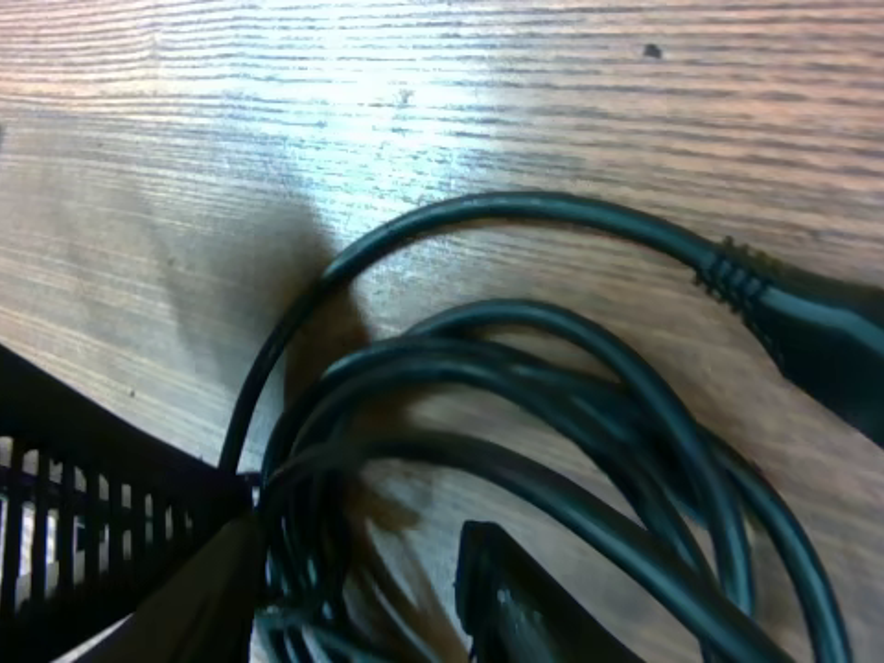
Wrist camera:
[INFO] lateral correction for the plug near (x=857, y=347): Right.
